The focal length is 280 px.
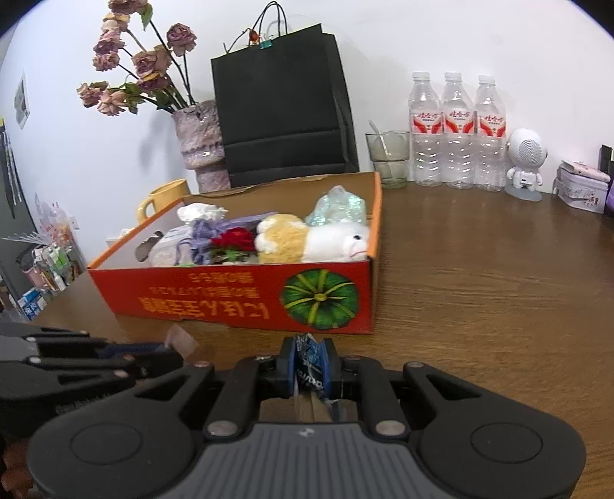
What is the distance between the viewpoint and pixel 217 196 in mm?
438

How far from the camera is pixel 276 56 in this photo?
40.1 centimetres

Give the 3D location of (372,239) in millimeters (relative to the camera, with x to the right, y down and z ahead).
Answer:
(48, -27, 203)

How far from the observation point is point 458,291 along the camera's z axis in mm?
247

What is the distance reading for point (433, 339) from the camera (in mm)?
207

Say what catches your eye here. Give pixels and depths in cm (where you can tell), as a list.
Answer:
- desk [499,307]: 21.8 cm
- bottles [457,131]: 41.3 cm
- black bag [284,111]: 45.9 cm
- blue packet [309,370]
- orange box [230,296]: 23.1 cm
- plush toy [311,240]: 27.2 cm

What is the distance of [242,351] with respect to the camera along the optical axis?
0.764 feet

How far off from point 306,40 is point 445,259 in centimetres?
41.9

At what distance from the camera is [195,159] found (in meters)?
0.572

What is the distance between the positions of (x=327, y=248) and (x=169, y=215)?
11.83 inches

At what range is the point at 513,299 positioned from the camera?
22.1 centimetres

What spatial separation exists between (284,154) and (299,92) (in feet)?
0.412

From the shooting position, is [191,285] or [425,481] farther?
[191,285]

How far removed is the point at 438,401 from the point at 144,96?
0.768 metres

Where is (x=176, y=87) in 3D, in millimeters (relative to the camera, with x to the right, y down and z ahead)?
(-312, -453, 519)

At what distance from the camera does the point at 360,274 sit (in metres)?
0.190

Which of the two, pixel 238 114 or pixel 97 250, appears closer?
pixel 238 114

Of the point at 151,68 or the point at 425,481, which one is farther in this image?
the point at 151,68
